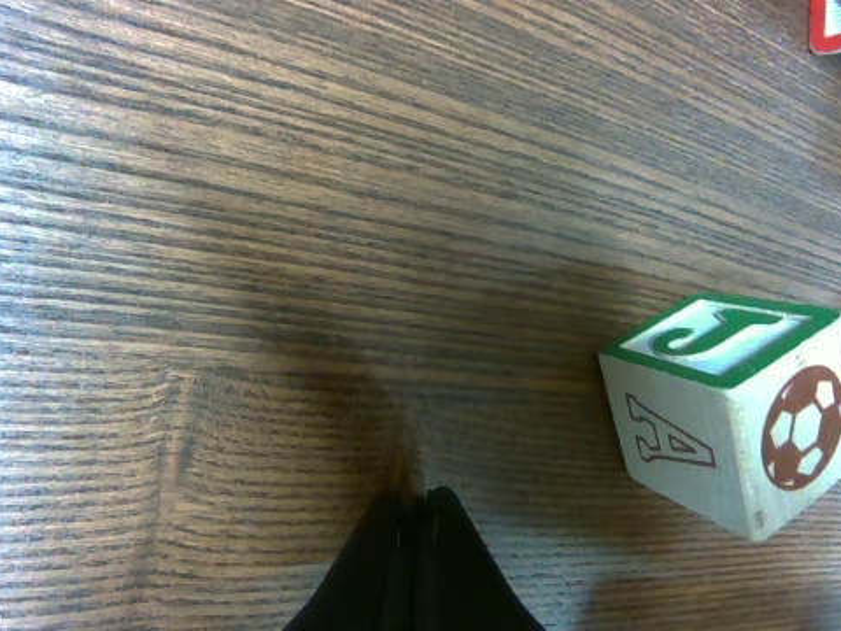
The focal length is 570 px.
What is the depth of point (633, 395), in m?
0.105
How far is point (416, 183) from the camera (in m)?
0.091
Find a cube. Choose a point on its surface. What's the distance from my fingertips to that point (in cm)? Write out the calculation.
Where the fingertips would meet: at (412, 518), depth ~ 9.5 cm
Cube: at (729, 375), depth ~ 8.8 cm
Forward = object depth - fingertip depth = 8.8 - 9.5 = -0.7 cm
Right of the fingertips ~ 4.9 cm
Down from the fingertips ~ -2.5 cm
Distance = sqrt(forward**2 + right**2 + down**2) = sqrt((-0.7)**2 + 4.9**2 + (-2.5)**2) = 5.5 cm
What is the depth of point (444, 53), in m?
0.089
